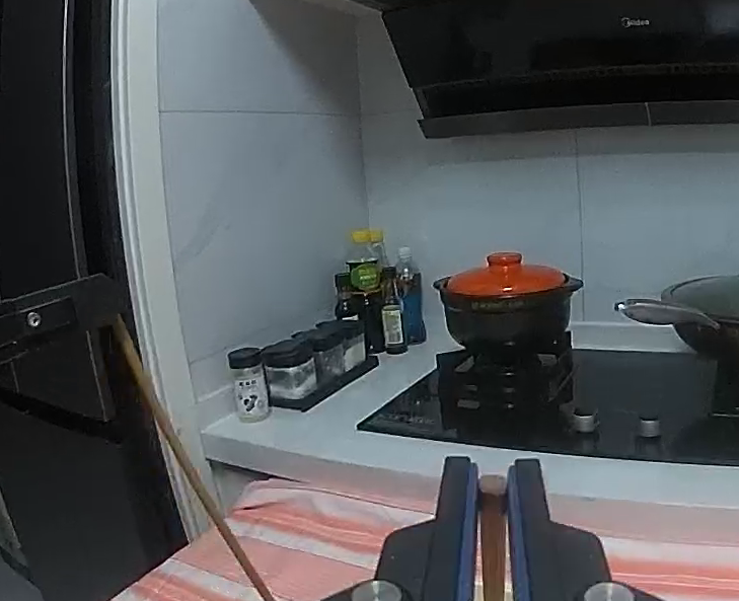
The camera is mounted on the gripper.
Depth check: is the point at <432, 379> in front of the point at <236, 564> from the camera's point of view? Yes or no?
No.

So how far is the point at <432, 379> from the point at <699, 295>? [cm]
48.0 centimeters.

Next: the point at <268, 210> or the point at <699, 295>, which is closer to the camera?
The point at <699, 295>.

What's the z-distance of the point at <210, 560> from the camera? [cm]
70.0 centimeters.

Need the closer of the point at <582, 364> and the point at <318, 219> to the camera.
The point at <582, 364>.

